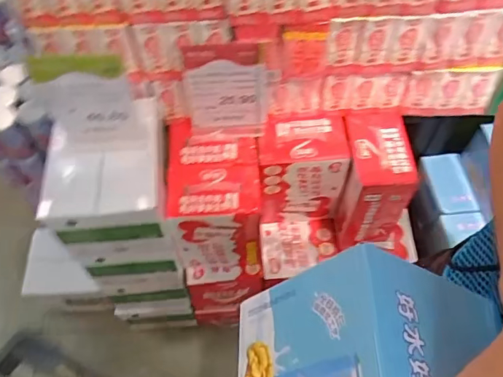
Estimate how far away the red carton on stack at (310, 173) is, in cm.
108.5
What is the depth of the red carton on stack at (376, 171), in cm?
106.9
